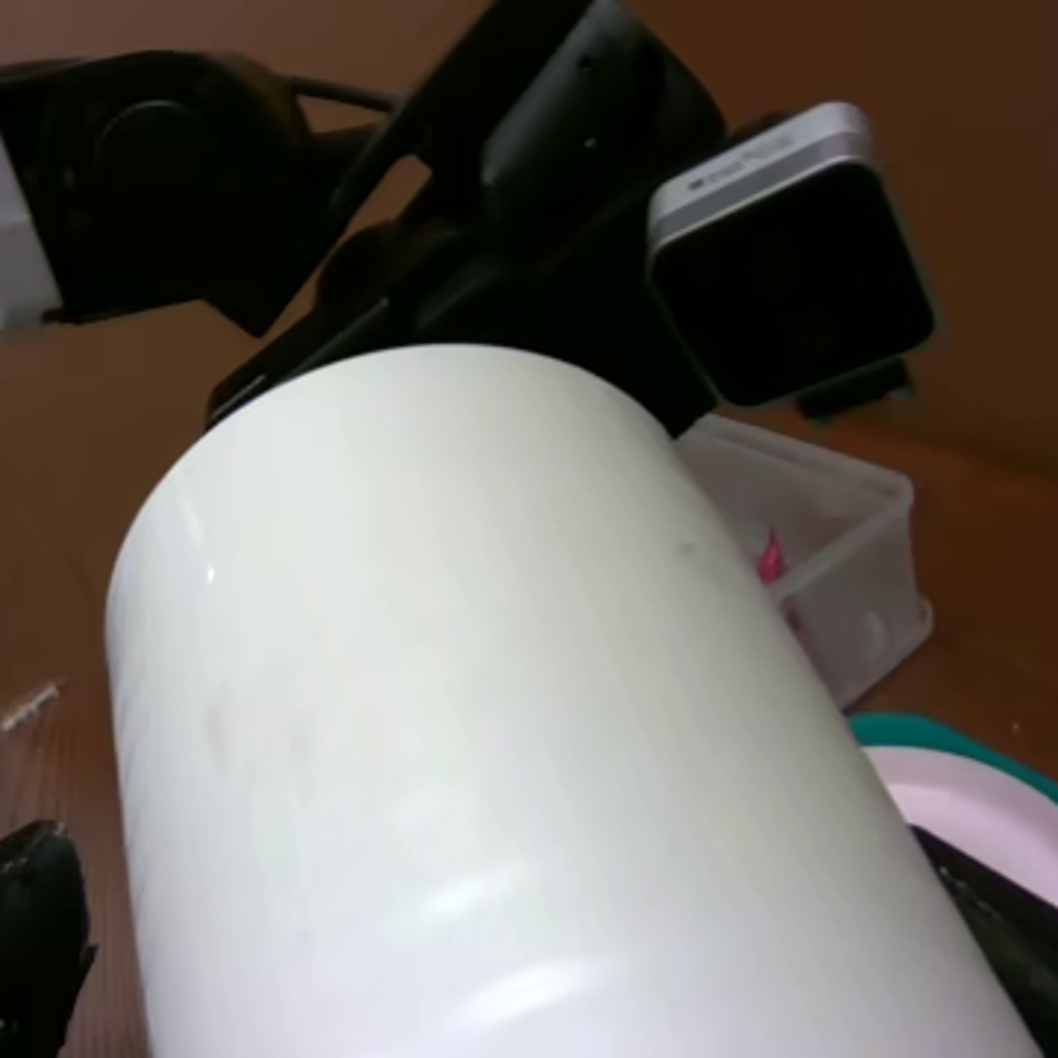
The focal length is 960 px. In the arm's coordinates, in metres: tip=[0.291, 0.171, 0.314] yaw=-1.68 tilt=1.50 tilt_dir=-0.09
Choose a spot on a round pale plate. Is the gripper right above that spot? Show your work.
Round pale plate: at (959, 797)
Spot straight below the gripper: (468, 875)
Error right in the picture ≈ 0.127 m
Error up in the picture ≈ 0.257 m
Picture right, in the arm's axes = (cos(yaw), sin(yaw)) = (cos(-1.68), sin(-1.68)) = (-0.109, -0.994)
Picture up, in the arm's axes = (-sin(yaw), cos(yaw)) = (0.994, -0.109)
Move = error right · picture right + error up · picture up = 0.127 · (-0.109, -0.994) + 0.257 · (0.994, -0.109) = (0.242, -0.154) m
New position = tip + move = (0.291, 0.171) + (0.242, -0.154) = (0.533, 0.017) m
Distance to move = √(0.242² + (-0.154)²) = 0.287 m
Lined up (within 0.02 m)? 0.287 ≥ 0.02, so no
